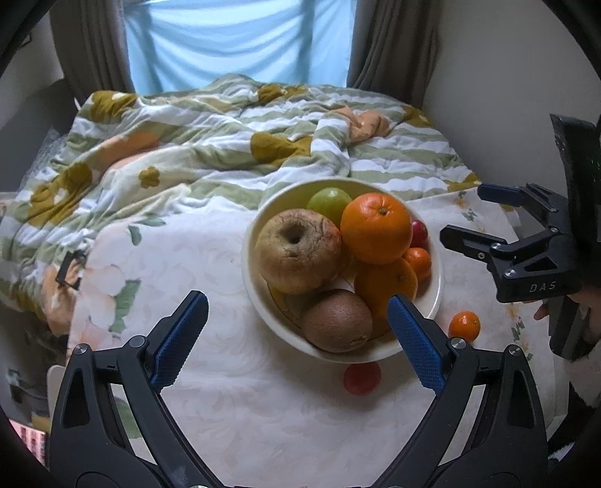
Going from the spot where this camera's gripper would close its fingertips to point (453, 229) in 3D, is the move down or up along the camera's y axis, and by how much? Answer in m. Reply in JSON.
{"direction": "up", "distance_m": 0.035}

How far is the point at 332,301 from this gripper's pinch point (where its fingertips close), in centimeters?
4.4

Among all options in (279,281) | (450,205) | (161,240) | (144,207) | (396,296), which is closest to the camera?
(396,296)

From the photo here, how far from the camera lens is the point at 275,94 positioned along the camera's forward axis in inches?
34.47

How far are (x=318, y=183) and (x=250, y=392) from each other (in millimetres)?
228

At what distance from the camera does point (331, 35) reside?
0.97 m

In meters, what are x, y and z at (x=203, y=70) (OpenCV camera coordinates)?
(-0.557, -0.929, 1.026)

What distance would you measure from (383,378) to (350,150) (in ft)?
2.15

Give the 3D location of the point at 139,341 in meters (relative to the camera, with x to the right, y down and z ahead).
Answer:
(-0.059, 0.041, 0.063)

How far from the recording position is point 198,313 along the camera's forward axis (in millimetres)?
96

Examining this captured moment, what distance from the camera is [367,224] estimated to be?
0.520 feet

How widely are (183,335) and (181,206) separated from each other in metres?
0.50

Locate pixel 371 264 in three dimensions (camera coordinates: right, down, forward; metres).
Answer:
(0.059, 0.028, 0.180)

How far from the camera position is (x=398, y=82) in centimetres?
106.7

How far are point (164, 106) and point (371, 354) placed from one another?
0.86m

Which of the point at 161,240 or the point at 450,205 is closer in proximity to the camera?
the point at 161,240

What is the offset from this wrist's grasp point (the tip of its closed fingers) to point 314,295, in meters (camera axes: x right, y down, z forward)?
(0.013, 0.018, 0.053)

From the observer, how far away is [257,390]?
6.31 inches

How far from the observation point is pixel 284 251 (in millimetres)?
169

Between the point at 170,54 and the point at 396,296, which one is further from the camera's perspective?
the point at 170,54

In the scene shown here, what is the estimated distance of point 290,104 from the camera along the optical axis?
0.83 meters

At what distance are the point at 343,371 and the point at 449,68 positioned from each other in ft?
4.29

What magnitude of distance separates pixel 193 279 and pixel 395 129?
2.802ft

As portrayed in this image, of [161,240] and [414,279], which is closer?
[414,279]

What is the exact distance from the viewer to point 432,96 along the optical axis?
95.5 cm

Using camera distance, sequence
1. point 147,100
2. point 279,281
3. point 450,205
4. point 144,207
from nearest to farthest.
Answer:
1. point 279,281
2. point 450,205
3. point 144,207
4. point 147,100

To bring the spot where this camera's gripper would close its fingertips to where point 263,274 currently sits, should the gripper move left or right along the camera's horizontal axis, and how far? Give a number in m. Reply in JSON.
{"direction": "left", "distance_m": 0.028}
